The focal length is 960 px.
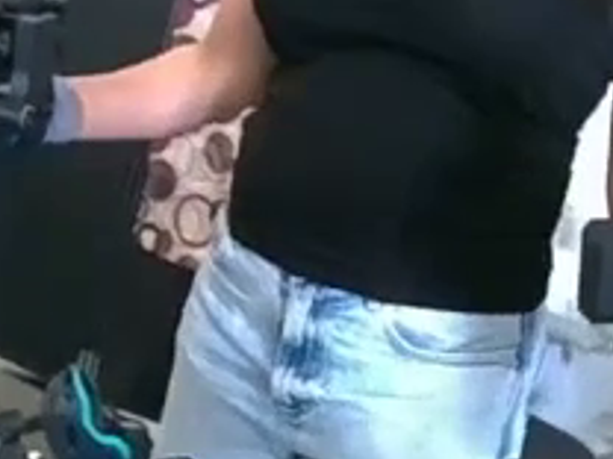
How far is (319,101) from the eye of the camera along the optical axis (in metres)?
0.76

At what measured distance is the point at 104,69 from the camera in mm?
2418

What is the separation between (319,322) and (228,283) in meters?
0.10

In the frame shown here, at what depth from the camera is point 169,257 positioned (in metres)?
2.40

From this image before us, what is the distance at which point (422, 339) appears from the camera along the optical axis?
76.5 centimetres

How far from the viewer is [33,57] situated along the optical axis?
66.9 centimetres

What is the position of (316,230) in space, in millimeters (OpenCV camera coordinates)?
(7, 3, 766)

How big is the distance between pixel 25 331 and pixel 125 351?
32.3 cm

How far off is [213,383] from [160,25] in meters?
1.67

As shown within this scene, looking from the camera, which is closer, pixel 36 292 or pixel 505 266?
pixel 505 266

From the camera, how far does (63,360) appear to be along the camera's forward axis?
254.6 cm

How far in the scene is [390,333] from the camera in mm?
763

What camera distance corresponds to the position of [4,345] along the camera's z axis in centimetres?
261.1

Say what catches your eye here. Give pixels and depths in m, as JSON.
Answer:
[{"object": "person", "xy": [467, 148], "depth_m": 0.738}]

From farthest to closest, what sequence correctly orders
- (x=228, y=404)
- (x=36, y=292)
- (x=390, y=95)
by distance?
(x=36, y=292)
(x=228, y=404)
(x=390, y=95)

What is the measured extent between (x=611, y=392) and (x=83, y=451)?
115.8 centimetres

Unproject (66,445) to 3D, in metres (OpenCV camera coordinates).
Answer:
(-0.564, 0.507, 2.172)

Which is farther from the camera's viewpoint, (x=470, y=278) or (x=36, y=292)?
(x=36, y=292)
